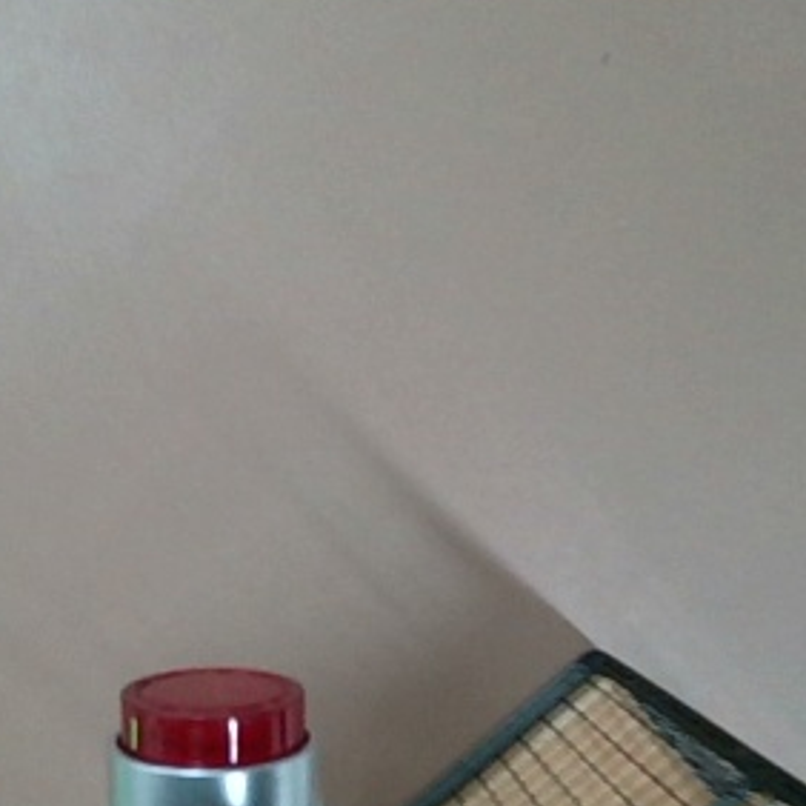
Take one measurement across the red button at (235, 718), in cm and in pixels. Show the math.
Physical size ≈ 2.3 cm
Edge pixels: (121, 718), (304, 718)
Size in the image = 304 − 121 = 183 px
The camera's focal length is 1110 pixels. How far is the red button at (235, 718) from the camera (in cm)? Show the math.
Depth = focal length × physical size ÷ size in the image = 1110 × 2.3 ÷ 183 = 14.0 cm
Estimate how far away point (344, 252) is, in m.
0.46
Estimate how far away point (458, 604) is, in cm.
48.7
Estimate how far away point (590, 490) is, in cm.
48.3
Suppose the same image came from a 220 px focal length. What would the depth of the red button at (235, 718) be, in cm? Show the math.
Depth = focal length × physical size ÷ size in the image = 220 × 2.3 ÷ 183 = 2.8 cm
